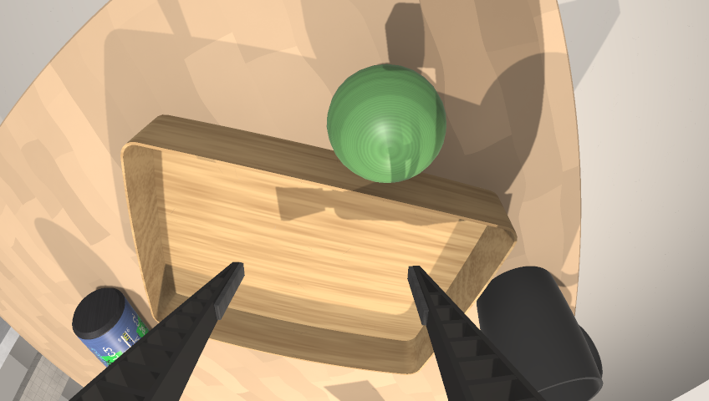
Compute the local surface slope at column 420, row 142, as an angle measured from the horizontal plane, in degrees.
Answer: 27
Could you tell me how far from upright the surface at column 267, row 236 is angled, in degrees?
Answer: 90
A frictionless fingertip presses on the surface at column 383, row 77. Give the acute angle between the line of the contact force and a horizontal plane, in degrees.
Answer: 23
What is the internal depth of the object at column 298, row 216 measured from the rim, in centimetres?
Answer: 3.6
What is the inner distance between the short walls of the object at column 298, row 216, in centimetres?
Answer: 23.0
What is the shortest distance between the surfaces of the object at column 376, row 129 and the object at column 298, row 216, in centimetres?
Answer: 0.7
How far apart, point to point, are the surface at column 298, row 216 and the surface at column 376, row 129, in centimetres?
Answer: 11.2
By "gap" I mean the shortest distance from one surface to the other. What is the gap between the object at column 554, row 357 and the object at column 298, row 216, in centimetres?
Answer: 2.6
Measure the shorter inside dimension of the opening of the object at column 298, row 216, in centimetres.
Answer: 17.2
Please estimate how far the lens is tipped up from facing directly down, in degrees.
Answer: 35
